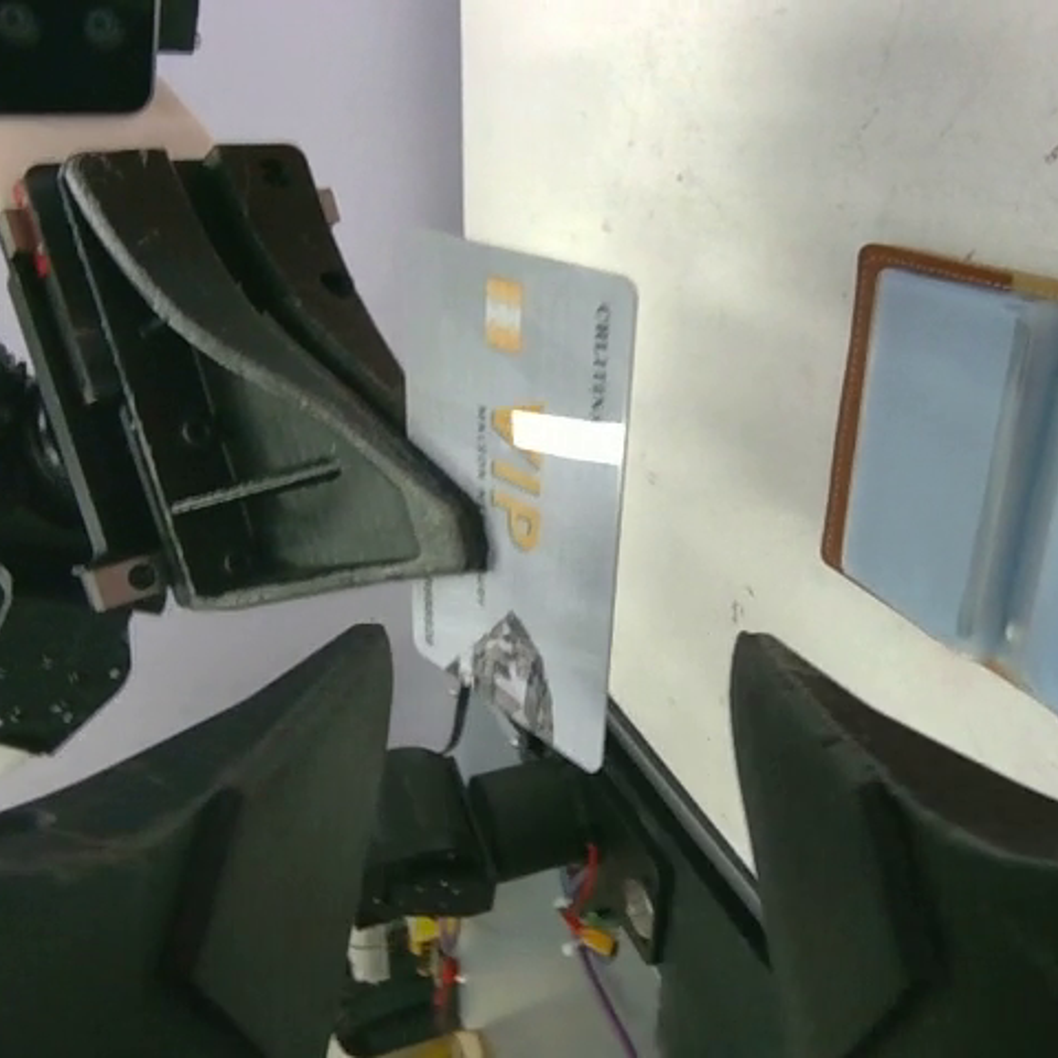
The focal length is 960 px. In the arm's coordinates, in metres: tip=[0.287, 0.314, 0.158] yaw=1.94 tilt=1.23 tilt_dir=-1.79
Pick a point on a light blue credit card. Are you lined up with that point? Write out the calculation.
Light blue credit card: at (532, 486)
Spot straight below the gripper: (608, 635)
Error right in the image ≈ -0.015 m
Error up in the image ≈ 0.021 m
Image right, in the arm's axes = (cos(yaw), sin(yaw)) = (cos(1.94), sin(1.94)) = (-0.361, 0.933)
Image up, in the arm's axes = (-sin(yaw), cos(yaw)) = (-0.933, -0.361)
Move = error right · image right + error up · image up = -0.015 · (-0.361, 0.933) + 0.021 · (-0.933, -0.361) = (-0.014, -0.022) m
Target = tip + move = (0.287, 0.314) + (-0.014, -0.022) = (0.273, 0.292) m
Length of the move = √((-0.014)² + (-0.022)²) = 0.026 m
Lined up (within 0.02 m)? 0.026 ≥ 0.02, so no
